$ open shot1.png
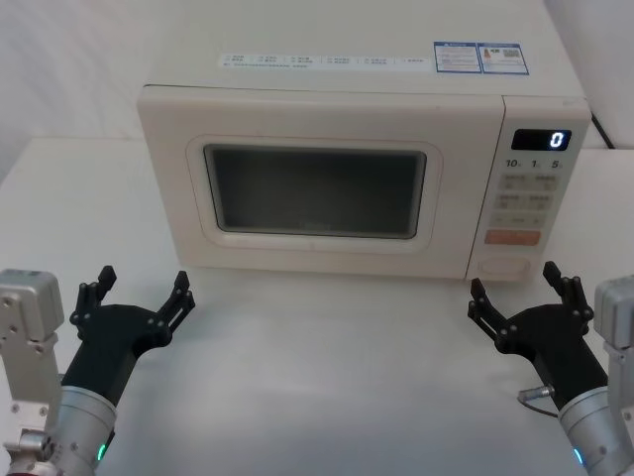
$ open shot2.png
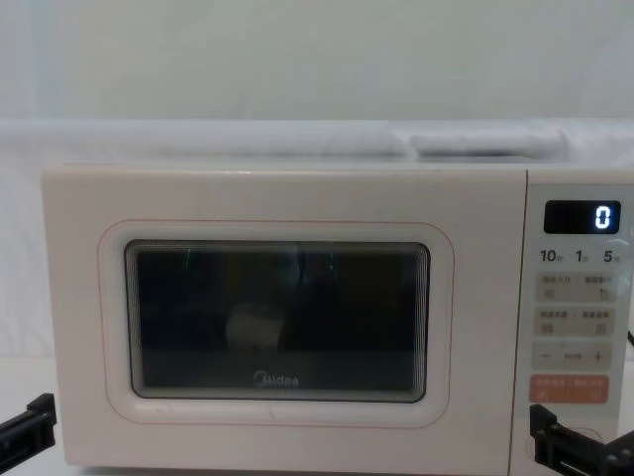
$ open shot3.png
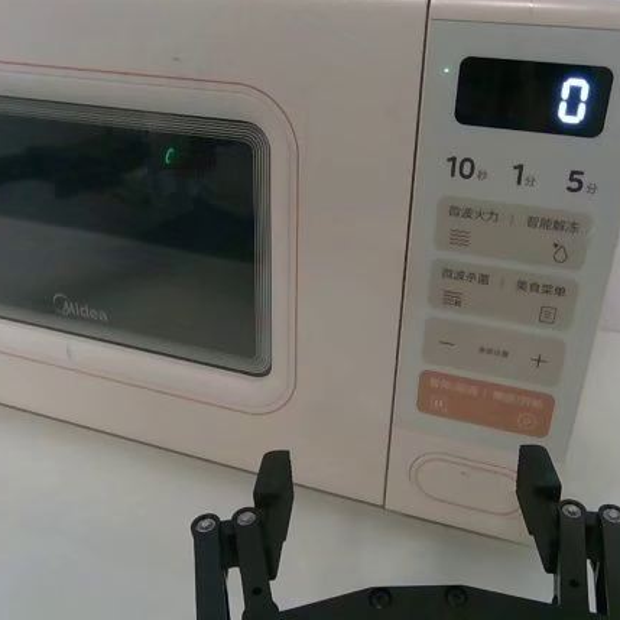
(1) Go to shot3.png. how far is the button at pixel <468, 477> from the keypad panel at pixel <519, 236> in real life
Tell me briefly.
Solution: Around 4.7 in.
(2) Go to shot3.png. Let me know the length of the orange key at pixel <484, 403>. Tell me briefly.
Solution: 2.3 in.
